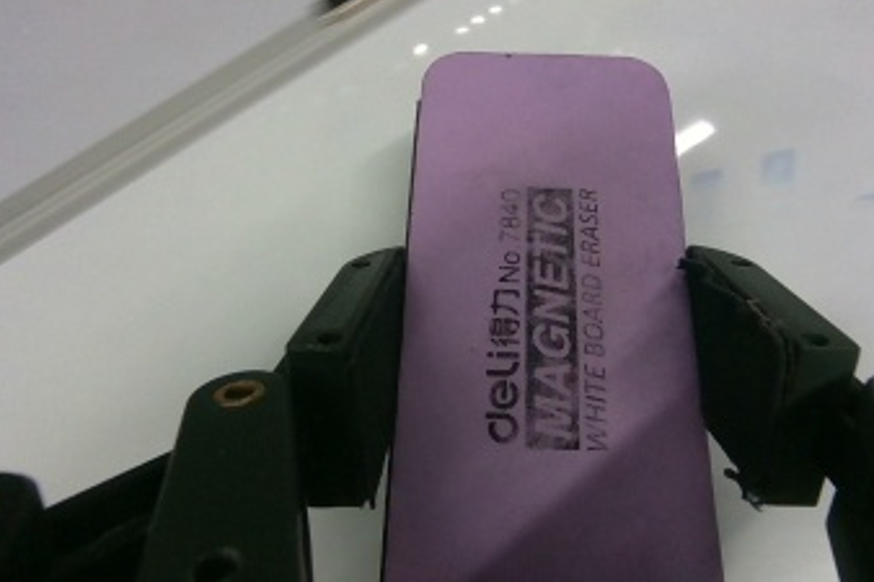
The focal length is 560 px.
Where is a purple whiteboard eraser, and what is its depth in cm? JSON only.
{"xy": [549, 477], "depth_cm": 7.8}
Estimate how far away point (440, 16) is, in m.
0.165
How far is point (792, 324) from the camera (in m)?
0.070
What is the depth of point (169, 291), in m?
0.144
